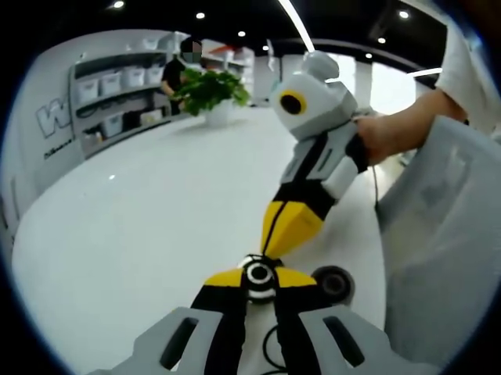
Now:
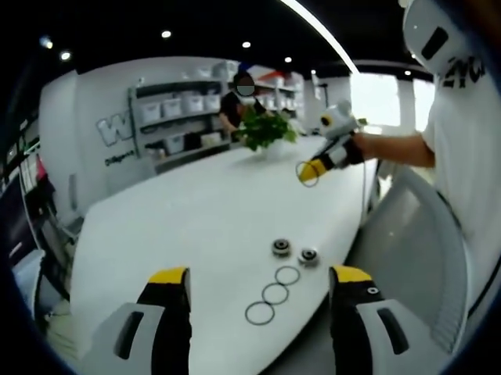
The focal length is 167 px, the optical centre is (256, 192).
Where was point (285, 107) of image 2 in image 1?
hidden
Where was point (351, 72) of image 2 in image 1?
[307, 50]
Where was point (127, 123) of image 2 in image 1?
[65, 107]
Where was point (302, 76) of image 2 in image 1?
[253, 51]
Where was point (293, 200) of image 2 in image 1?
[256, 170]
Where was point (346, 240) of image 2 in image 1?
[369, 233]
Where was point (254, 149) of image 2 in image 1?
[196, 114]
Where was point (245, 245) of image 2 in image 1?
[175, 273]
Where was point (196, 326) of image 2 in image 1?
out of view
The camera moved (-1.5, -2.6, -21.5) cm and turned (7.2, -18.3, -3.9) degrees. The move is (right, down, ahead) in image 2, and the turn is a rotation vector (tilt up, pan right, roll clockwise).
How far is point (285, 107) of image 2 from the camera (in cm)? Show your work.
Same point in image 1: hidden, so can't triangulate
Estimated depth ≈ 367.6 cm
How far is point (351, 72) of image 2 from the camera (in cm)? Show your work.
Same point in image 1: (307, 50)
Lens distortion: too large to triangulate
Estimated depth ≈ 349.6 cm
